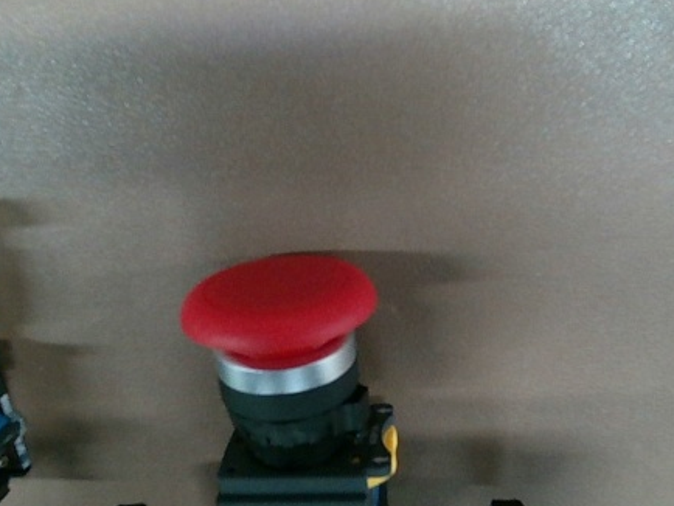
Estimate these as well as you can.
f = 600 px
Looking through the camera, point 207,168 is about 14 cm away.
In terms of distance to the camera, between point 232,256 and point 594,69 the larger belongs to point 232,256.
The z-distance from the camera to point 553,221 is 13 cm.
The distance between the camera and point 27,27 comes out to 13 cm.
